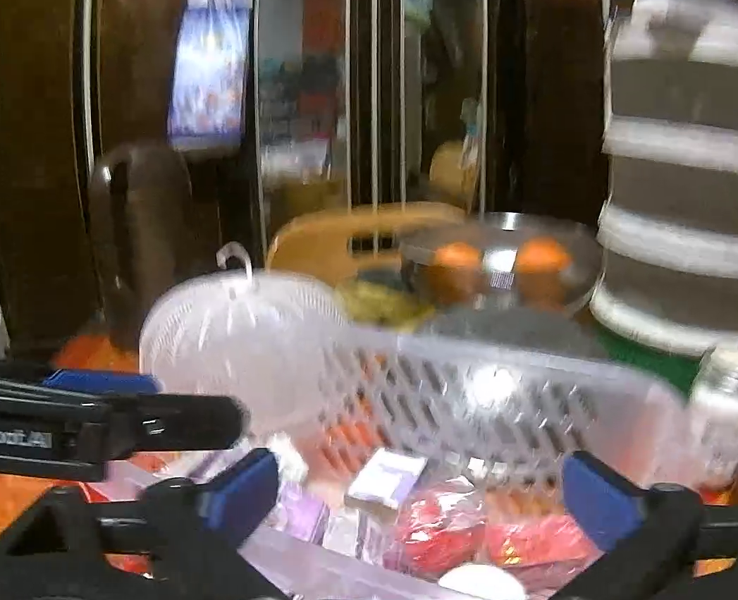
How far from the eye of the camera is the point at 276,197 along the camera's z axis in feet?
3.81

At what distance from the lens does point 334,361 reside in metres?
0.36

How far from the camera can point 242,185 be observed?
3.644 ft

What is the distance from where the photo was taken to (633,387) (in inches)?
10.41

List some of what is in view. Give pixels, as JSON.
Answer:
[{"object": "red wrapped packet", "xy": [438, 527]}]

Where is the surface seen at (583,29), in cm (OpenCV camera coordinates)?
(51.8, -69.6, 111.6)

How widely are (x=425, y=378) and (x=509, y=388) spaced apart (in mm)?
55

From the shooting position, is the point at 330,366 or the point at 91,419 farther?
the point at 330,366

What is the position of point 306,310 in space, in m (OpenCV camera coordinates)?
(-0.057, 0.009, 0.483)

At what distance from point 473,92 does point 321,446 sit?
101.9cm

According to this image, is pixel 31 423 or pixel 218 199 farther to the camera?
pixel 218 199

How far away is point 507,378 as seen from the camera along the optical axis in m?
0.30

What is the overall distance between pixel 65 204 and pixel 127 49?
1.221 feet

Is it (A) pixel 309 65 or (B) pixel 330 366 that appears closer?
(B) pixel 330 366

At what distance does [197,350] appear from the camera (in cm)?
43.3

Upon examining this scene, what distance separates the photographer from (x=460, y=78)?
113.5cm

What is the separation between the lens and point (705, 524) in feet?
0.23

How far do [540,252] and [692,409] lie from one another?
40.7cm
